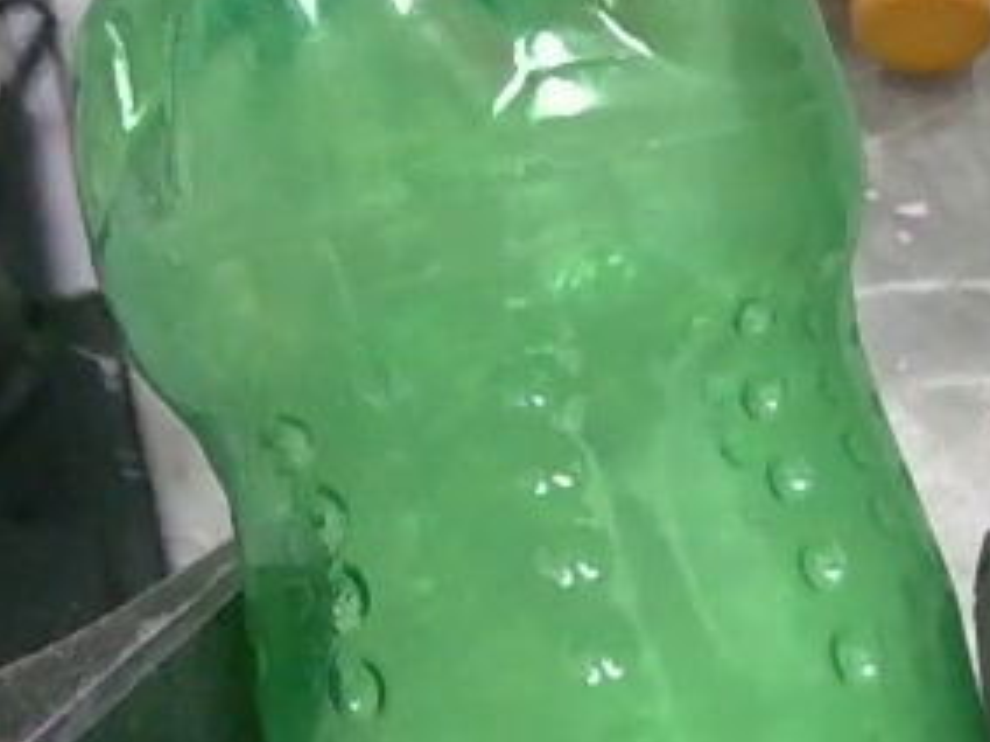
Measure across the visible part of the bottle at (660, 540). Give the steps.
Physical span ≈ 5.3 cm
Edges: (254, 630), (910, 486)
Span in pixels = sqrt((910 - 254)^2 + (630 - 486)^2) = 672 px
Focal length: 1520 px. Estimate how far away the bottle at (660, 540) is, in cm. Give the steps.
Depth = focal length * physical span / span in pixels = 1520 * 5.3 / 672 = 12.0 cm
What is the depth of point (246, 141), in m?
0.112
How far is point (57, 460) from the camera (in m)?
0.375
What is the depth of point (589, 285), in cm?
11.4
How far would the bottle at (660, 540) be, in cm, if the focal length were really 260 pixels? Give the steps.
Depth = focal length * physical span / span in pixels = 260 * 5.3 / 672 = 2.1 cm
